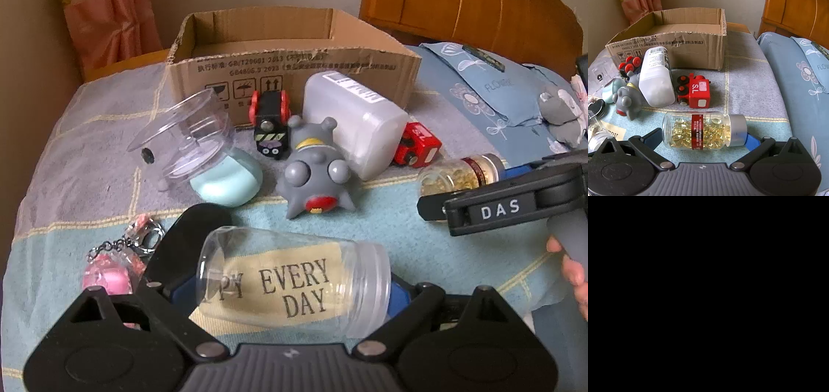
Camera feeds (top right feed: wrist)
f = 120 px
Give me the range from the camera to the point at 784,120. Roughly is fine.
About 175 mm
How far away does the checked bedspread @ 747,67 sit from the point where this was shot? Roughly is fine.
About 248 mm
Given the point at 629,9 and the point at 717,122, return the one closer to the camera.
The point at 717,122
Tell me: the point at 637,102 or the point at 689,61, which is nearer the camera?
The point at 637,102
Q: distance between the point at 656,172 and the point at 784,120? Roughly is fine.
About 200 mm
